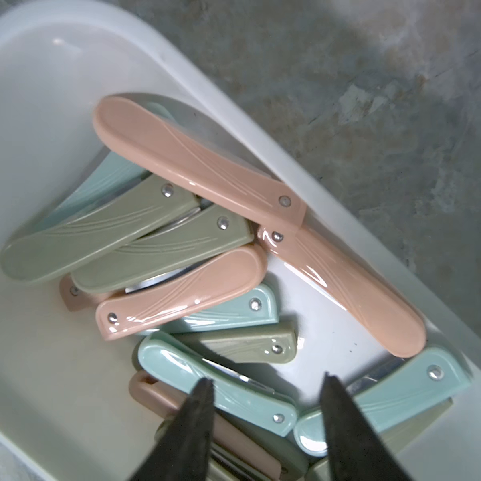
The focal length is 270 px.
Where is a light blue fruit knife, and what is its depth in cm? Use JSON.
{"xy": [174, 364], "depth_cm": 14.8}
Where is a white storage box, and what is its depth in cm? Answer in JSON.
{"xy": [22, 361], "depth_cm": 14.3}
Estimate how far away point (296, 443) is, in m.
0.161
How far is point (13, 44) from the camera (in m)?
0.091
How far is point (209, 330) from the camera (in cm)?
15.2
